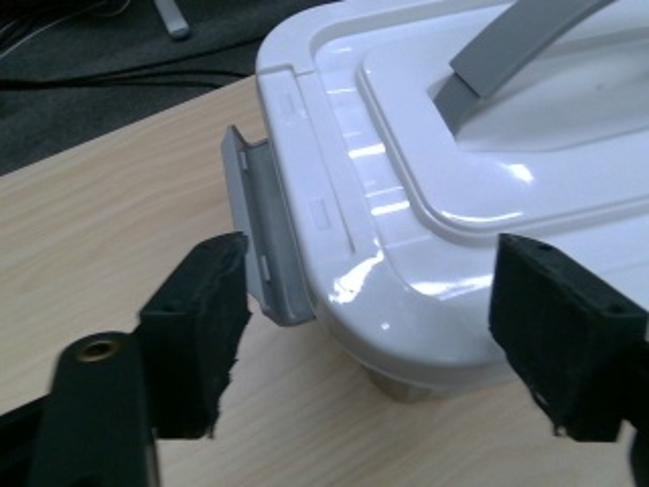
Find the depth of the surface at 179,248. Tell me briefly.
I'd estimate 29.1 cm.
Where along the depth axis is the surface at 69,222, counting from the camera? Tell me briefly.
Somewhere near 31.3 cm.
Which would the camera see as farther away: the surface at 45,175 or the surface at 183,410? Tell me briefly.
The more distant is the surface at 45,175.
